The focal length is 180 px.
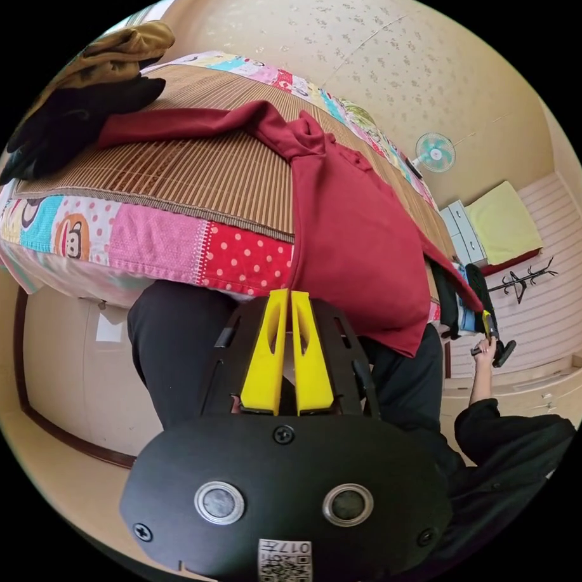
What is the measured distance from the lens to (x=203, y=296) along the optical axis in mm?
221

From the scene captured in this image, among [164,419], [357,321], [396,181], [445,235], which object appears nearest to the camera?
[164,419]

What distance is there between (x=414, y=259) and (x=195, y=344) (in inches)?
21.91

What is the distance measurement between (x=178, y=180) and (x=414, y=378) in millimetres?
726

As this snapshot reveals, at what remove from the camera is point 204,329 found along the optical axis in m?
0.187

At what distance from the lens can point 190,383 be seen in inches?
5.95

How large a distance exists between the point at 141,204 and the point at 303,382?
28.4cm

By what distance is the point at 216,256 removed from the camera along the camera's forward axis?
0.738 feet

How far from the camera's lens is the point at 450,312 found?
589 mm

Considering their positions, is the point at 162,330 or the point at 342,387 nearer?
the point at 342,387

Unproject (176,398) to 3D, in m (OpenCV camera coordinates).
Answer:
(-0.120, 0.112, 0.144)

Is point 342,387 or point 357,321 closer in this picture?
point 342,387

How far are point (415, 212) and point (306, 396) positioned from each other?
3.605 feet

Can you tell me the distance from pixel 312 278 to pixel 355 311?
0.137 m

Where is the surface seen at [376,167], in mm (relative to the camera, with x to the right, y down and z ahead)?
(414, -604, 698)

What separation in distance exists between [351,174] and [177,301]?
530 mm

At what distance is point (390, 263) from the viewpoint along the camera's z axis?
0.381 m

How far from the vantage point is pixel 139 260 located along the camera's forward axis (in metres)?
0.182

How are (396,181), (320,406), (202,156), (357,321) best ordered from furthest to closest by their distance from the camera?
(396,181), (357,321), (202,156), (320,406)

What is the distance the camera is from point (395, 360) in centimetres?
50.2

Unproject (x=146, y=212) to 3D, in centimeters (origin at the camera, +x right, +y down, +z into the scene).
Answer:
(-19.3, -10.7, 18.0)

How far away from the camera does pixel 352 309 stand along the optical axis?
35.1 cm

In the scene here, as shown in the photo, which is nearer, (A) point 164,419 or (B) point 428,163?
(A) point 164,419
